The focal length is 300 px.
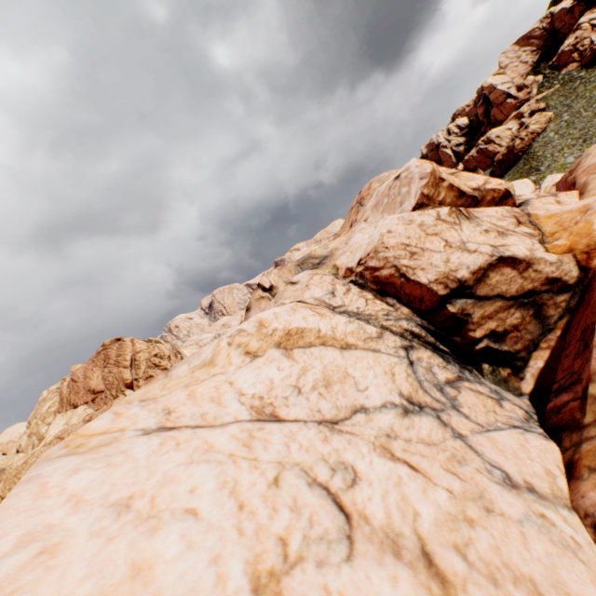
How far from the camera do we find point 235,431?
660 centimetres

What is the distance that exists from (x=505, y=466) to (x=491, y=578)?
3237 millimetres

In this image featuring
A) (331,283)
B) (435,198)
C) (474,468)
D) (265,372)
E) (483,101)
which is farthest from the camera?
(483,101)

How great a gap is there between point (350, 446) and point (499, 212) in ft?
44.4

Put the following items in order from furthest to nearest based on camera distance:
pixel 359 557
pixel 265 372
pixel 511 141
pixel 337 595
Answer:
pixel 511 141 > pixel 265 372 > pixel 359 557 > pixel 337 595

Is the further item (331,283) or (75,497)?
(331,283)

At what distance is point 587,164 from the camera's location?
1888cm

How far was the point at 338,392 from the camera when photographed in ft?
28.9

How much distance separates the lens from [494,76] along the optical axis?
64.6 metres

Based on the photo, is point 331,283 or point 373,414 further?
point 331,283

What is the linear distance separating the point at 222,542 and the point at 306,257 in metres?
19.1

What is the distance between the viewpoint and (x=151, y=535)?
414 centimetres

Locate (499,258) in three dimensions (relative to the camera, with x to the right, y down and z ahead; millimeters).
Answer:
(7891, -1549, 11664)

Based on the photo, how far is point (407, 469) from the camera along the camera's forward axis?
21.9 ft

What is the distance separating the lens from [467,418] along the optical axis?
9070mm

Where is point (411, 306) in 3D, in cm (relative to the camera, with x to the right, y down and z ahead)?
(496, 39, 1305)

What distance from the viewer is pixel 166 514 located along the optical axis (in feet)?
14.7

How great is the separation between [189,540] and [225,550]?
0.53 meters

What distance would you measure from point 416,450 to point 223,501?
490cm

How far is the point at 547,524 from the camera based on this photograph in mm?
5770

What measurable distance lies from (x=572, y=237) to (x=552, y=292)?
2.65m

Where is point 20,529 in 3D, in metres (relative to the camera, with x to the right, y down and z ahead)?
(-3.92, 3.26, 4.20)

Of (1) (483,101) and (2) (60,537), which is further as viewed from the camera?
(1) (483,101)
